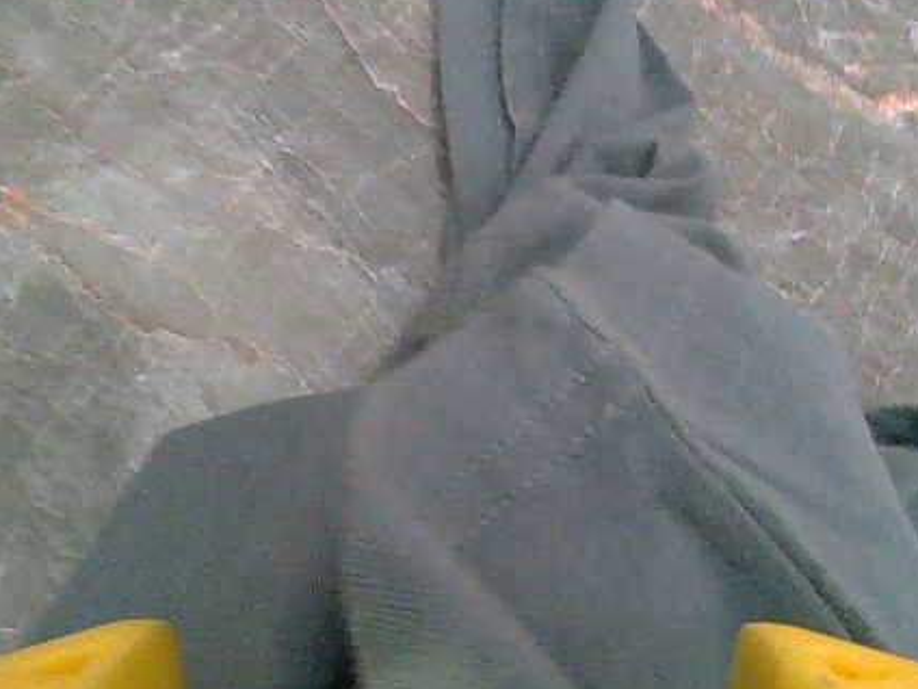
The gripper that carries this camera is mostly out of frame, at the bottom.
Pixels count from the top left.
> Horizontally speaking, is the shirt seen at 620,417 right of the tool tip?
yes
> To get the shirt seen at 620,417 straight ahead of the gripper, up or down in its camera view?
up
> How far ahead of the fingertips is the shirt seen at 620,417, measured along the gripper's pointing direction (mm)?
31 millimeters
